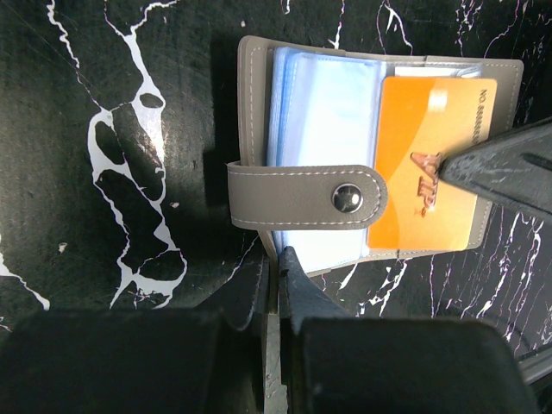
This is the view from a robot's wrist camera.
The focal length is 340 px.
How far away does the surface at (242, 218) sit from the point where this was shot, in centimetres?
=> 11.3 cm
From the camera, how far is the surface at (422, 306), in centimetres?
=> 23.5 cm
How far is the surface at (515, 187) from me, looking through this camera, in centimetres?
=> 15.9 cm
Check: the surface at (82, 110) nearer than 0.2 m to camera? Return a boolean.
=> true
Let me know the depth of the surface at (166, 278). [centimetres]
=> 13.3 cm
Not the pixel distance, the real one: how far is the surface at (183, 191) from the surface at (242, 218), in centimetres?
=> 2.9 cm
